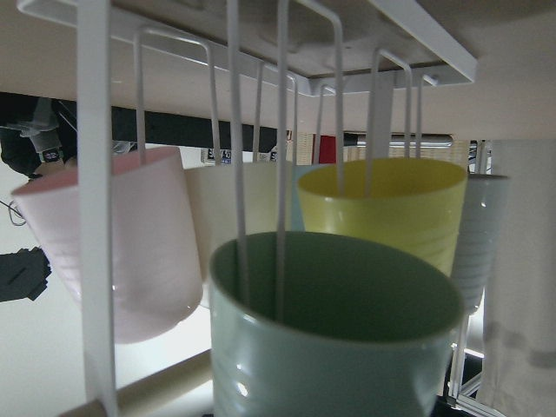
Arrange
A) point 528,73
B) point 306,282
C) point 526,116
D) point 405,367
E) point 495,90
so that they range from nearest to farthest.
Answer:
point 405,367
point 306,282
point 528,73
point 495,90
point 526,116

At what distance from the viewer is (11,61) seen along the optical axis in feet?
1.06

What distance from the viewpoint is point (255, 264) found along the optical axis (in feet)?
0.49

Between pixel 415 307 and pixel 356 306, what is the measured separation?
0.085 feet

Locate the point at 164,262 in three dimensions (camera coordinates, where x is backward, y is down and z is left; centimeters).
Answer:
(-19.6, 2.5, 5.5)

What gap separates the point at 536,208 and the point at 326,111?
1.02 m

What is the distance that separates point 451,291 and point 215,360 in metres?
0.07

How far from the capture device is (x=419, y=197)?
6.44 inches

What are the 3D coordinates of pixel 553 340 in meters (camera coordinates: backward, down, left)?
(-1.228, 0.398, -0.842)

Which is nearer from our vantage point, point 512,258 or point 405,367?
point 405,367

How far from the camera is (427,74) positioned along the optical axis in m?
0.28

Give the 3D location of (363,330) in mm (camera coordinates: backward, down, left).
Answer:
(-156, 46, -33)

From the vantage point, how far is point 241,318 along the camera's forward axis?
0.320 ft

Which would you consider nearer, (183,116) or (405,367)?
(405,367)

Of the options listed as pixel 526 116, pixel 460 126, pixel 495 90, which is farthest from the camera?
pixel 460 126

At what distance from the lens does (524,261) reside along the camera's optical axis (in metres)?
1.27

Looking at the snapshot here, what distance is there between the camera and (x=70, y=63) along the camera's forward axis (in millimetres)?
325

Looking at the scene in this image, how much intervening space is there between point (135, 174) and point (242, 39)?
0.12 meters

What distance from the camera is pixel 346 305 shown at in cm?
16.1

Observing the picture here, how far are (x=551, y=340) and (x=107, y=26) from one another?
1489mm

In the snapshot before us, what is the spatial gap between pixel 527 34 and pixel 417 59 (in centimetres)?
6.9

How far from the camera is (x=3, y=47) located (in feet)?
0.93

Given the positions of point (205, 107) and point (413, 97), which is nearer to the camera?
point (413, 97)
